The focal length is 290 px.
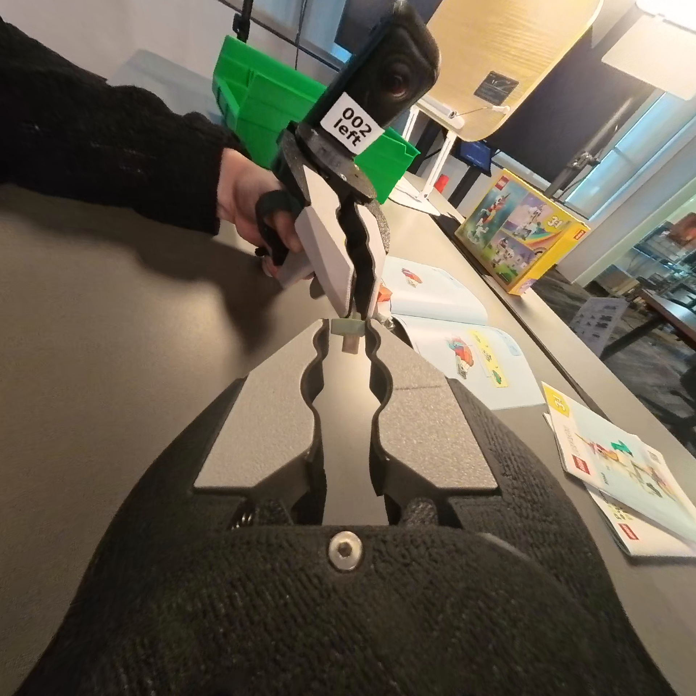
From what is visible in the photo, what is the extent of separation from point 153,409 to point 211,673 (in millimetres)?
146

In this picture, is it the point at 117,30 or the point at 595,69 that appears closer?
the point at 595,69

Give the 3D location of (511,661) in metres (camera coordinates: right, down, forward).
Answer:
(0.022, 0.042, 0.039)

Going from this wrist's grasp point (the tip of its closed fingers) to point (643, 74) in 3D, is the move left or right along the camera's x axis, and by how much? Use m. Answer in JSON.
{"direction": "right", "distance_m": 0.554}

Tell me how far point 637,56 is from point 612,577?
2.828 ft

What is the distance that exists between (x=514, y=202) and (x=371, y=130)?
434 millimetres

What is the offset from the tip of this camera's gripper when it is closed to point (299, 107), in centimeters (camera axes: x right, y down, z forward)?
(-6.3, -30.2, 22.9)

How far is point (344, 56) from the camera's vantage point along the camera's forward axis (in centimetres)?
235.7

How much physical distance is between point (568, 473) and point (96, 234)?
0.440 meters

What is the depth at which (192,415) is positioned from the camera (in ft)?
0.532

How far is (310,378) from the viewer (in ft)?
0.332

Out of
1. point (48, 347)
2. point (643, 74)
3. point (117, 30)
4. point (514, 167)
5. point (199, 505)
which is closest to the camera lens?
point (199, 505)

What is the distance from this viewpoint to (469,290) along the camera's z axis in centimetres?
46.2

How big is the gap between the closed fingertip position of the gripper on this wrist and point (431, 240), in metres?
0.461

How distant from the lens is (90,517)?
0.391 ft

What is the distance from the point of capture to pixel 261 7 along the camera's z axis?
2052 mm

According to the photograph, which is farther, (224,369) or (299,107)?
(299,107)

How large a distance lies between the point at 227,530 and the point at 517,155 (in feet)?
7.462

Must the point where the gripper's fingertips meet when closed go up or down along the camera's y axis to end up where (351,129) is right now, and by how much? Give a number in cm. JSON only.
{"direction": "up", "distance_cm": 14.8}

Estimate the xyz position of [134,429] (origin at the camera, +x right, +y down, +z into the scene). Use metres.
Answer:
(-0.107, 0.041, 0.146)

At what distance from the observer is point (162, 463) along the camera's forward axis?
0.226ft

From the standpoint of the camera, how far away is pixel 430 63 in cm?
17.5

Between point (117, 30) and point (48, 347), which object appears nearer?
point (48, 347)

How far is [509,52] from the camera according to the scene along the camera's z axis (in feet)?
1.621

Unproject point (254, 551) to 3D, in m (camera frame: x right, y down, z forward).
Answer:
(-0.016, 0.035, 0.050)

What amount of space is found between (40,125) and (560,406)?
1.700ft

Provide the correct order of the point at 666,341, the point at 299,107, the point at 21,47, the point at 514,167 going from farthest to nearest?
the point at 666,341, the point at 514,167, the point at 299,107, the point at 21,47
